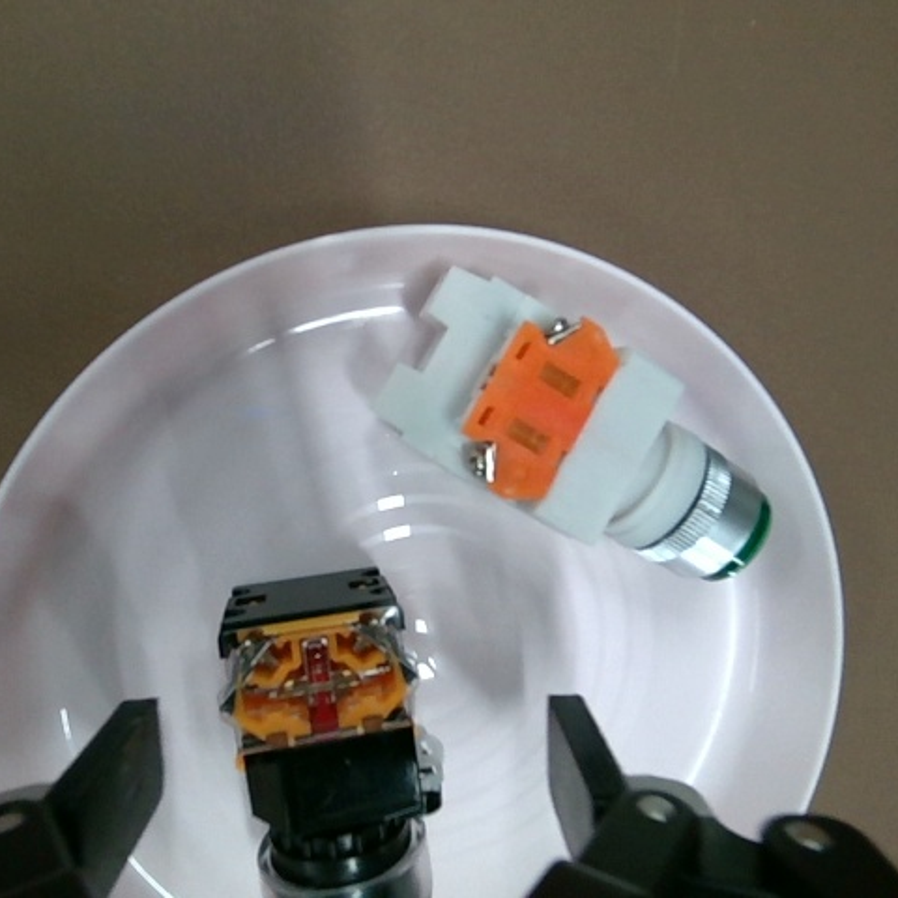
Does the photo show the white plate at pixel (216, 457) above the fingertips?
Yep

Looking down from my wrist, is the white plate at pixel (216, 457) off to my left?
Yep

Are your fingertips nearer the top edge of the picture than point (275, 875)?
Yep

